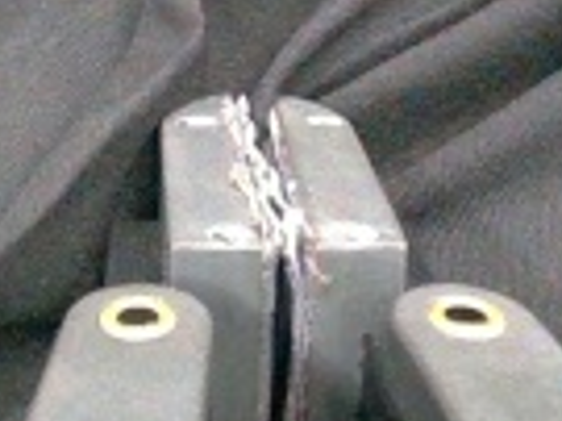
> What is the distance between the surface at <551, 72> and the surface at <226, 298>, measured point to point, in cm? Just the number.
8.1
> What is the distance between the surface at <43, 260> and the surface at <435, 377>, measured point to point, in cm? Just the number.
5.9
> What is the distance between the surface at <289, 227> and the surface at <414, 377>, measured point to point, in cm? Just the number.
2.1
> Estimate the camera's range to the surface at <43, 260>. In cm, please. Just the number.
11.1
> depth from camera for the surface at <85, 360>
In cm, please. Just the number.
6.7
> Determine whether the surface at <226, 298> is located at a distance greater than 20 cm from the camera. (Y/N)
N
